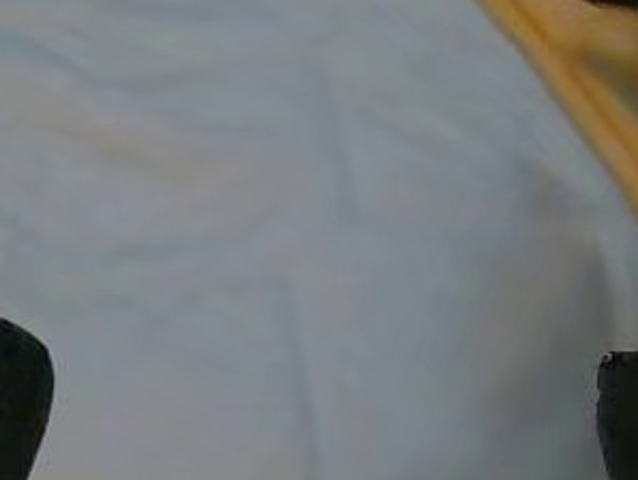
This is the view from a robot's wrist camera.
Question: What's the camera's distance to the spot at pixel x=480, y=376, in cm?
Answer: 31.2 centimetres.

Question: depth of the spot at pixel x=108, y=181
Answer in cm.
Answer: 35.4 centimetres.

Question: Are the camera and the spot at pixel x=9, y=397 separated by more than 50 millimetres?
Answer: Yes.

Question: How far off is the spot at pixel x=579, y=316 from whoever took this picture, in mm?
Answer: 335 millimetres.

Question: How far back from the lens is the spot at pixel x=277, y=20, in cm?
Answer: 39.9 centimetres.

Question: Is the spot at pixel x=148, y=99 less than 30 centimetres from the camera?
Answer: No.

